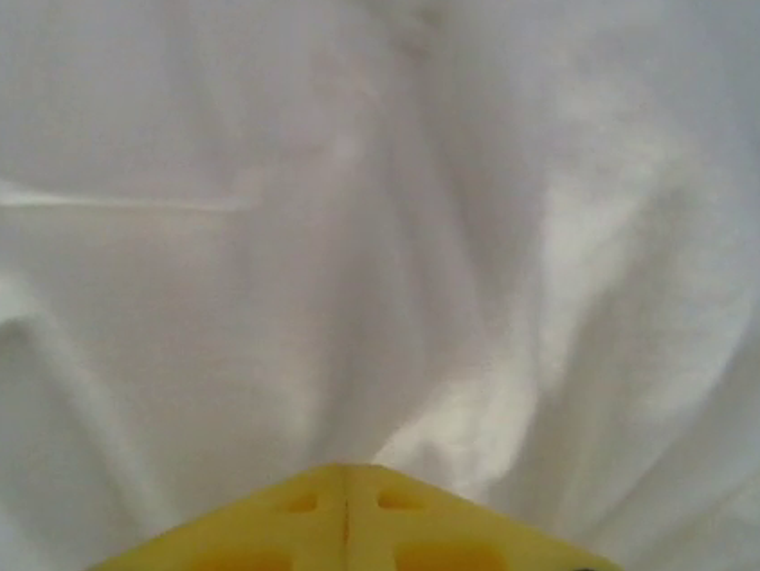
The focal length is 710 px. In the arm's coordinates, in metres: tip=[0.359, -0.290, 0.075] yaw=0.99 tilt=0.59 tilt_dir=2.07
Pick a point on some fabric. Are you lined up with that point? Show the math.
Fabric: at (314, 132)
Going straight down, the gripper lands at: (278, 434)
Gap right in the image ≈ 0.010 m
Gap up in the image ≈ 0.060 m
Image right, in the arm's axes = (cos(yaw), sin(yaw)) = (cos(0.99), sin(0.99)) = (0.549, 0.836)
Image up, in the arm's axes = (-sin(yaw), cos(yaw)) = (-0.836, 0.549)
Move = gap right * image right + gap up * image up = 0.010 * (0.549, 0.836) + 0.060 * (-0.836, 0.549) = (-0.045, 0.041) m
New position = tip + move = (0.359, -0.290) + (-0.045, 0.041) = (0.314, -0.249) m
Length of the move = sqrt((-0.045)^2 + 0.041^2) = 0.061 m
Lined up (within 0.02 m)? 0.061 >= 0.02, so no
